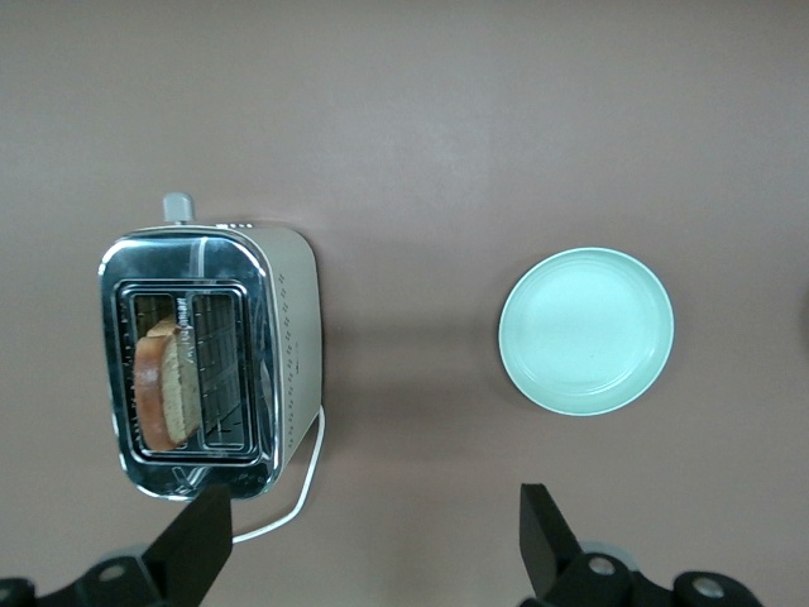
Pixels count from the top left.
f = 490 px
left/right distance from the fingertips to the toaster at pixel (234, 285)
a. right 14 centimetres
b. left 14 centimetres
b. left 14 centimetres
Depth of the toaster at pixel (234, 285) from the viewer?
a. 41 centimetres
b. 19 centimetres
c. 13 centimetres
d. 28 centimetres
a. 41 centimetres
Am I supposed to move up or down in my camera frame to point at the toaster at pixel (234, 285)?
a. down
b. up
b. up
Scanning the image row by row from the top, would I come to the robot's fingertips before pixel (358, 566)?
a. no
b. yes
b. yes
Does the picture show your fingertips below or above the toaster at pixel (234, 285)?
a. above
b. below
b. below
